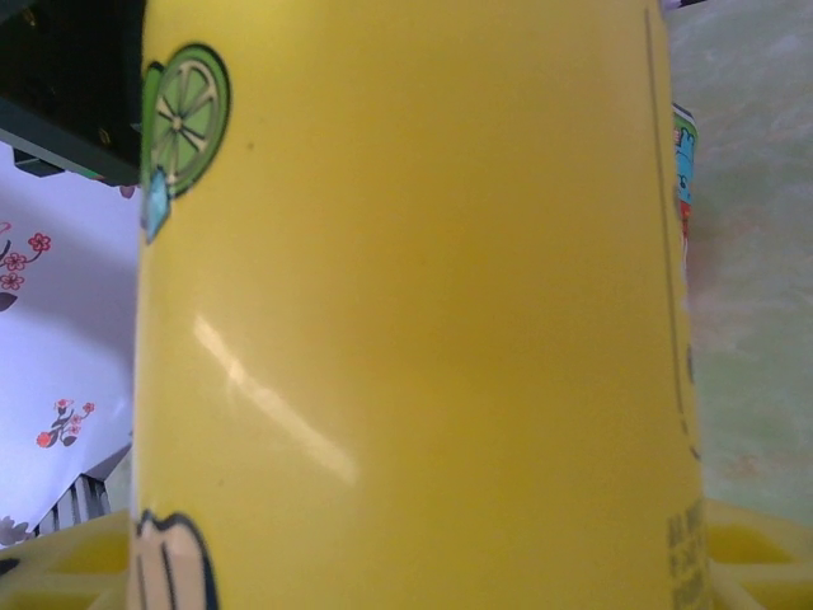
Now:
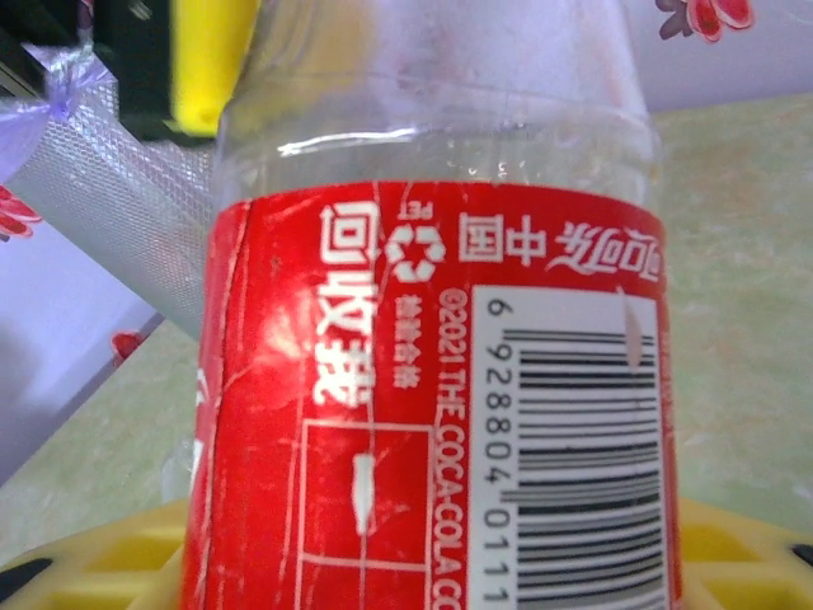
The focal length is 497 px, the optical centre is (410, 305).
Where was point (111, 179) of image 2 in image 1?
hidden
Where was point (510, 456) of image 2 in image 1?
moved
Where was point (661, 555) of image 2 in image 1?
on the gripper
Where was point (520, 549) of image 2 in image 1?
moved
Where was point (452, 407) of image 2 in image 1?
out of view
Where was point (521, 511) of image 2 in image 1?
moved
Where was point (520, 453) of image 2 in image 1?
moved
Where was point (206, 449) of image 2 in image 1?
moved
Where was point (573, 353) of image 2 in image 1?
out of view
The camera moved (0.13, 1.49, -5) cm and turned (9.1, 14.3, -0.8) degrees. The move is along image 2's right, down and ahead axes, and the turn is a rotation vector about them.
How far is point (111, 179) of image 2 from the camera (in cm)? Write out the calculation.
In image 1: hidden, so can't triangulate
Estimated depth ≈ 31.1 cm
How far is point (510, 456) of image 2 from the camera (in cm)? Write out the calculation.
In image 1: it moved, so can't triangulate
Estimated depth ≈ 4.8 cm
